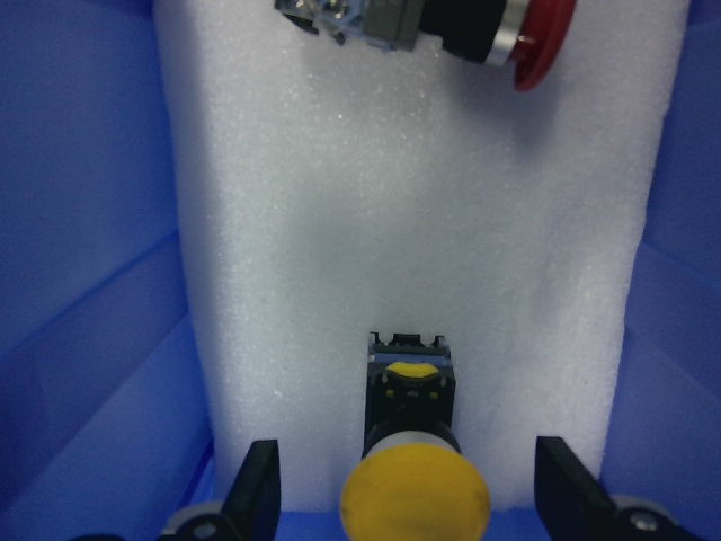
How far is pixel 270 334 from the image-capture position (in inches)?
7.99

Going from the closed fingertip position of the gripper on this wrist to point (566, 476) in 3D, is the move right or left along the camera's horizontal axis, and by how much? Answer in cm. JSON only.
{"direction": "right", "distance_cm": 3.5}

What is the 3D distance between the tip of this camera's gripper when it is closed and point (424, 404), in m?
0.018

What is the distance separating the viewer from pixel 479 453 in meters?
0.220

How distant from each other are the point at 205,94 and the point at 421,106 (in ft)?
0.239

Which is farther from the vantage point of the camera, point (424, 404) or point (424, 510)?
point (424, 404)

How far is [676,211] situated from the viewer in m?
0.170

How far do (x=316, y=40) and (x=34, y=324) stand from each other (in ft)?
0.386

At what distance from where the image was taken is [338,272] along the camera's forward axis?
19.5cm

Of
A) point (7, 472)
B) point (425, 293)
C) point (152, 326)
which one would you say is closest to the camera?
point (7, 472)

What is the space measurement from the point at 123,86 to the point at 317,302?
9.6 cm

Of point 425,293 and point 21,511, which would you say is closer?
point 21,511

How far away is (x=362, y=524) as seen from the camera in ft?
0.439

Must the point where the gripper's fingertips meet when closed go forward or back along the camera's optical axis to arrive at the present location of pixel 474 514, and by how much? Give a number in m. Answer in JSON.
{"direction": "back", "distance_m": 0.028}

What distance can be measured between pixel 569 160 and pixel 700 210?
0.043 meters

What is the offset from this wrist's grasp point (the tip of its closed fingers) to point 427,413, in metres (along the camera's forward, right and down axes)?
(0.006, 0.008, -0.013)

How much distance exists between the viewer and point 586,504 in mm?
112

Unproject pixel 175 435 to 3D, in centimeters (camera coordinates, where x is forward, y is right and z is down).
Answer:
(19.7, -7.1, 6.1)

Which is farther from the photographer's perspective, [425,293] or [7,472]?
[425,293]

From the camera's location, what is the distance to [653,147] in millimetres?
179

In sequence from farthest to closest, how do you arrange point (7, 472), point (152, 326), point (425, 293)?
1. point (425, 293)
2. point (152, 326)
3. point (7, 472)

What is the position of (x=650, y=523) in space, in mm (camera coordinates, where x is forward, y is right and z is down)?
(104, 58, 50)

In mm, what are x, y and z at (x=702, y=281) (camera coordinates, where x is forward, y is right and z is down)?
(156, 102, 3)

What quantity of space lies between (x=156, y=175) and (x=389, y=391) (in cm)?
10.6

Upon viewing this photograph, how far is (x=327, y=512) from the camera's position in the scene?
230mm

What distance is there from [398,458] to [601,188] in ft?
0.391

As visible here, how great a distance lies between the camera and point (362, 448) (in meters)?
0.220
